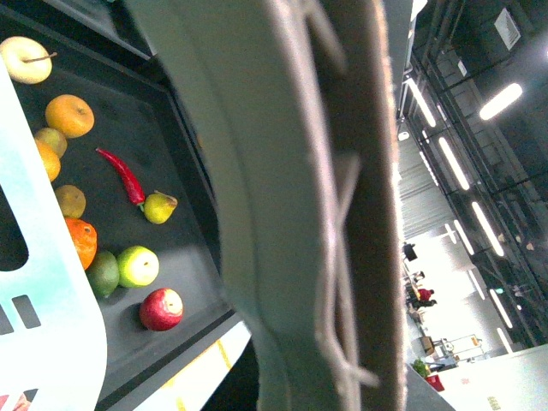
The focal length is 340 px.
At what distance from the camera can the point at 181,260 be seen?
83.5 centimetres

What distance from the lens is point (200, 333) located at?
75.3 cm

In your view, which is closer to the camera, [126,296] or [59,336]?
[59,336]

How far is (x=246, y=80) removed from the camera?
52mm

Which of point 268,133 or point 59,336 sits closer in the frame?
point 268,133

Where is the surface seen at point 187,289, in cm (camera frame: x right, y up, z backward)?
(-20.3, -19.1, -80.8)

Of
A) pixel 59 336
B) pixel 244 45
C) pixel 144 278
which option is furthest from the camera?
pixel 144 278

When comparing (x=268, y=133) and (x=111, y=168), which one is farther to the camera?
(x=111, y=168)

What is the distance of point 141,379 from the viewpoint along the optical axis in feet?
1.842

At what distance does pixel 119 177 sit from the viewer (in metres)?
0.761

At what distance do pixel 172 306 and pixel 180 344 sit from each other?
0.117 meters

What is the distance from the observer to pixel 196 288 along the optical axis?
0.836 m

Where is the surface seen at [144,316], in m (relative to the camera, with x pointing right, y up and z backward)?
(-0.242, -0.201, -0.637)

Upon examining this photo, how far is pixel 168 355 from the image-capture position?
2.160ft

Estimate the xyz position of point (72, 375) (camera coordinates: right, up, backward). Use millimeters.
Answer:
(-124, -103, -209)

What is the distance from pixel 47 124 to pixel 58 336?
58.4 cm

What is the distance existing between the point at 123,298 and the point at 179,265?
185mm

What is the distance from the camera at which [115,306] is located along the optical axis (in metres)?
0.620

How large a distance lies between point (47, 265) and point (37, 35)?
2.167ft

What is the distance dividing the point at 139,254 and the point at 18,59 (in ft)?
1.312

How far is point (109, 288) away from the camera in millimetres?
583

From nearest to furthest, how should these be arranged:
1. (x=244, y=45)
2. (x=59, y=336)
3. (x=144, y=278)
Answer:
(x=244, y=45), (x=59, y=336), (x=144, y=278)

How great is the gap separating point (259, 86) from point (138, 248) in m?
0.657
